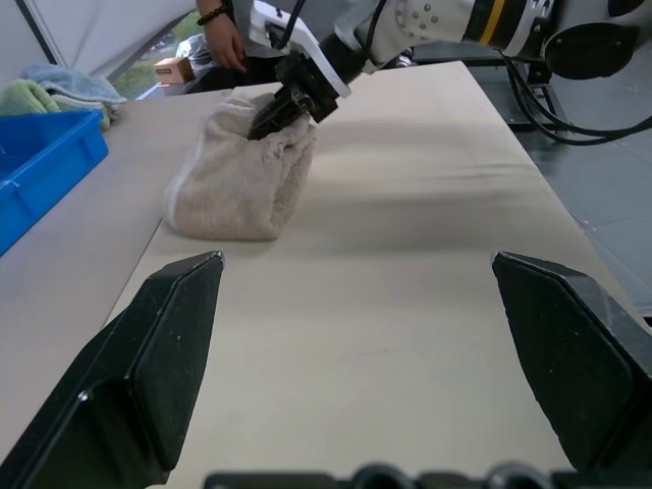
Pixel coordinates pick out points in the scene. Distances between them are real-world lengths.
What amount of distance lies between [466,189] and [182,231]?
271mm

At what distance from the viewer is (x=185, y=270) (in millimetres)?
80

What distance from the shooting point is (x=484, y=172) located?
0.40 metres

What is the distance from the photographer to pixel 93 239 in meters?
0.40

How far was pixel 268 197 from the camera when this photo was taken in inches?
13.92

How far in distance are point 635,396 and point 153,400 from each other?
2.89 inches

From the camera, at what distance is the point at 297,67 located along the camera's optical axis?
35.3 cm

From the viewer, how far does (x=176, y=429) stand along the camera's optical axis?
7.2 centimetres

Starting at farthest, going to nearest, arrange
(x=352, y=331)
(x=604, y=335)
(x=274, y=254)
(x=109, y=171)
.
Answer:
1. (x=109, y=171)
2. (x=274, y=254)
3. (x=352, y=331)
4. (x=604, y=335)

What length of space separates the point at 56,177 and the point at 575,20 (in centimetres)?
53.4

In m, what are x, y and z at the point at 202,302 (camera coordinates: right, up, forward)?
(-0.026, -0.012, 0.085)

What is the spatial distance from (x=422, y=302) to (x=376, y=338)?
1.79 inches

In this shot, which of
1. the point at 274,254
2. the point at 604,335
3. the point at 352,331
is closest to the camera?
the point at 604,335

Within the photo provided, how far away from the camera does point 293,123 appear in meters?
0.38

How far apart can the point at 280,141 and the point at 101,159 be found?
31.1 cm

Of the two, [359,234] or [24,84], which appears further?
[24,84]

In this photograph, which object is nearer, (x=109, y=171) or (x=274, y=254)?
(x=274, y=254)

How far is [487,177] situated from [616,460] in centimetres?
36.4

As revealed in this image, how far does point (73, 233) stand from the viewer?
417 mm

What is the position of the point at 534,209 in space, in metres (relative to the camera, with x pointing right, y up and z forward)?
(0.185, 0.033, 0.349)

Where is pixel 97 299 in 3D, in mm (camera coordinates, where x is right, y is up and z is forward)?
(-190, -44, 336)

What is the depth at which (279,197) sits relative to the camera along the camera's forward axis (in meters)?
0.37

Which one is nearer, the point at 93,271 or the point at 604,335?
the point at 604,335
